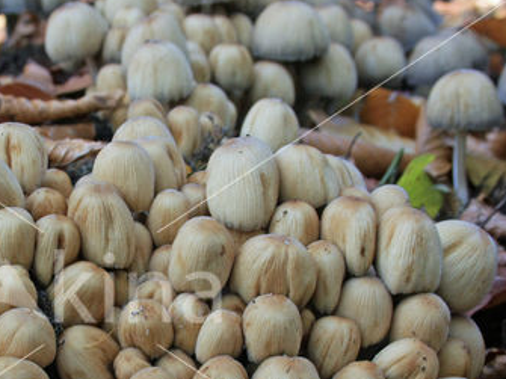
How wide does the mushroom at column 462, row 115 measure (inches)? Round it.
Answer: ~1 inch
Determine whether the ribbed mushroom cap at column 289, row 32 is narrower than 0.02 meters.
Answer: no
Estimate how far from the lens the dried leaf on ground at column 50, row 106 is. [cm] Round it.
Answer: ~43 centimeters
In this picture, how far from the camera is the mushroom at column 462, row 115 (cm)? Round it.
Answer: ~44 centimeters
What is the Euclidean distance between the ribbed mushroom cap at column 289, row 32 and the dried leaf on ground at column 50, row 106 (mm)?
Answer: ~102 millimeters
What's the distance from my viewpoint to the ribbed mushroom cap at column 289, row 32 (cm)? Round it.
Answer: ~45 centimeters
